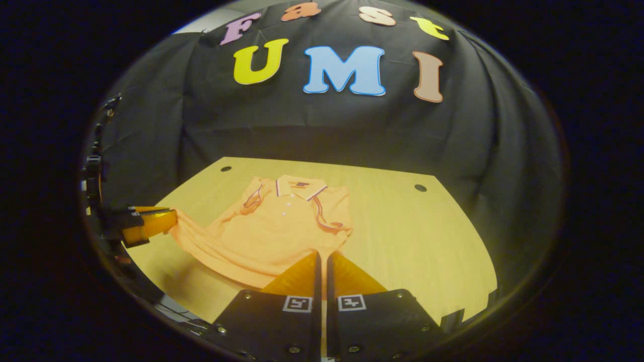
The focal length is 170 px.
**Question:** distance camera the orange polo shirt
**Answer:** Around 335 millimeters.

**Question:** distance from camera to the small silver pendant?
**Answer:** Not visible.

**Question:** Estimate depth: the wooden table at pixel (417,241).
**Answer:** Around 321 millimeters.

